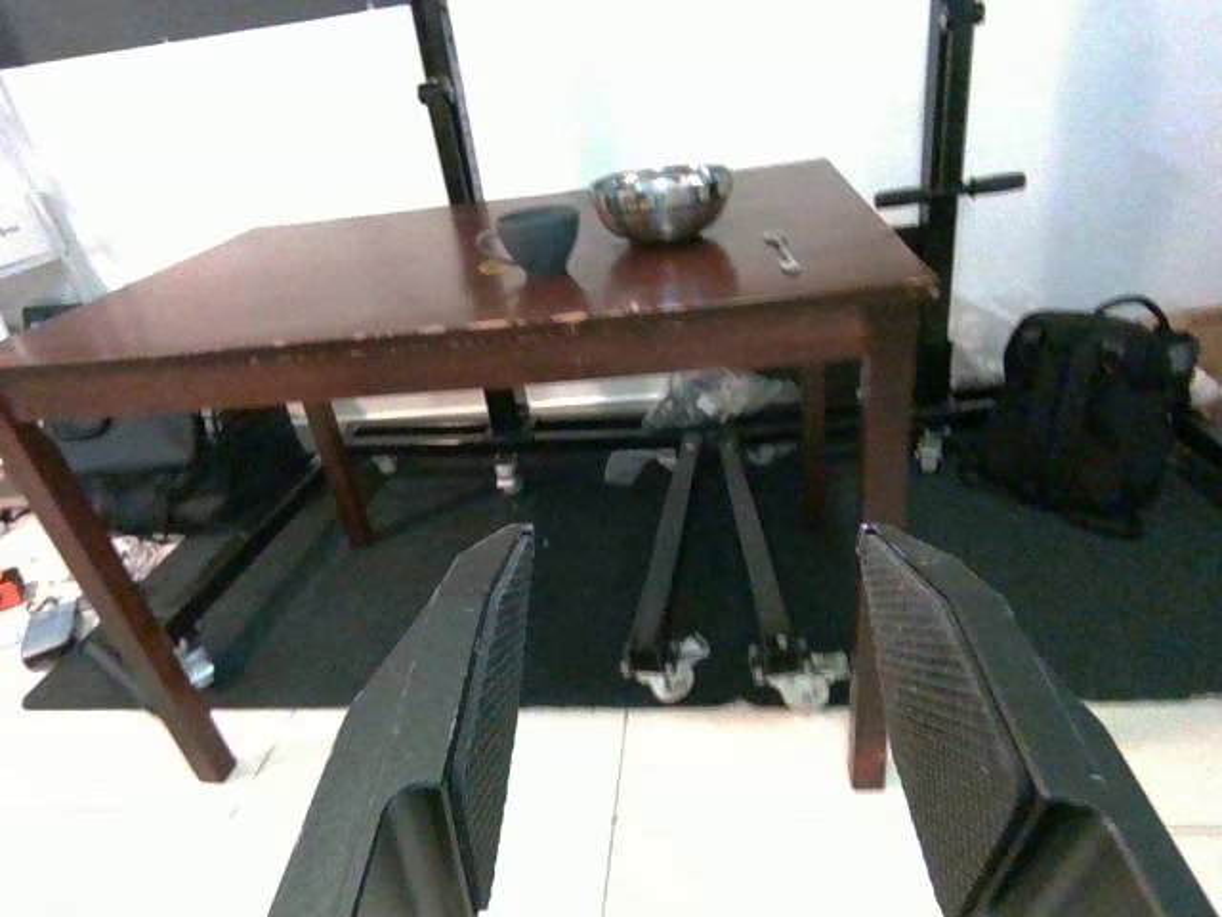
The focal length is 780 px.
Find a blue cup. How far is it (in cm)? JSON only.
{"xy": [539, 235], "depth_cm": 77.6}
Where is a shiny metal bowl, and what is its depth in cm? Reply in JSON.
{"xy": [661, 197], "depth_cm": 81.5}
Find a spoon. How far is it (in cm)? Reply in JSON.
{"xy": [779, 247], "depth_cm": 78.8}
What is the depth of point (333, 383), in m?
0.77
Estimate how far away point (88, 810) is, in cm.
107.7
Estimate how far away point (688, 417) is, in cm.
157.1
